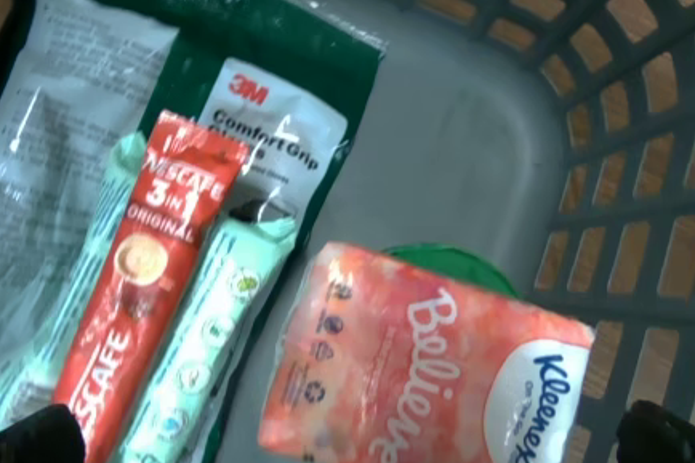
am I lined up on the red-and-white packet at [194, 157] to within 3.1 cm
No.
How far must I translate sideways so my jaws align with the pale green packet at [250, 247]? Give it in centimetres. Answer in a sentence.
Seen from the wrist camera, the pale green packet at [250, 247] is offset from the fingertips by 3.8 cm to the left.
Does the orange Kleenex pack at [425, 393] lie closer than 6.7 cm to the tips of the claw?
Yes.
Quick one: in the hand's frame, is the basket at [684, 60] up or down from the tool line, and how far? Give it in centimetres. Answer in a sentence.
The gripper's vertical error to the basket at [684, 60], expressed in its own frame, is 5.3 cm up.
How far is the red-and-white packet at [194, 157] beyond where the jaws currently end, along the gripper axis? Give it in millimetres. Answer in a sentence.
Looking down the gripper's axis, the fingertips are behind the red-and-white packet at [194, 157] by 102 mm.
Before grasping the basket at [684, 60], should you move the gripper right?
Yes.
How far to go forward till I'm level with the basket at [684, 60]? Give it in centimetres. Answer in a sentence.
In the gripper's forward direction, the gap from the tips to the basket at [684, 60] measures 11.0 cm.
